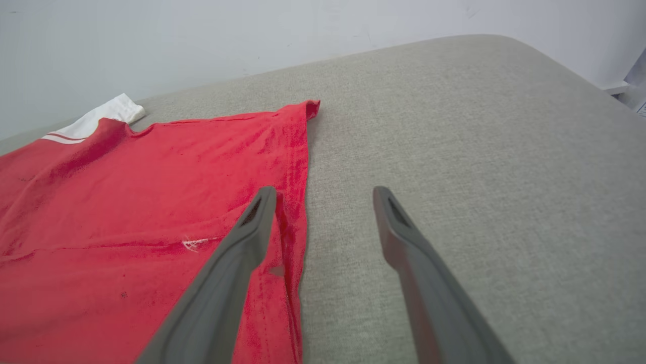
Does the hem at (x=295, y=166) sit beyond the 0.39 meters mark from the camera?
No
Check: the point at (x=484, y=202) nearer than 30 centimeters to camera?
Yes
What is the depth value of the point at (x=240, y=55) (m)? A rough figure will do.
Around 0.51 meters
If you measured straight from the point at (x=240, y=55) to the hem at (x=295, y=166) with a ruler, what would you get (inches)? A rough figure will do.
Around 17 inches
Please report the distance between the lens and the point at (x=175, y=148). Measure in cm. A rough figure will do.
Around 26 centimeters
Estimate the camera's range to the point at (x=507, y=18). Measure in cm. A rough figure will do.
Around 48 centimeters
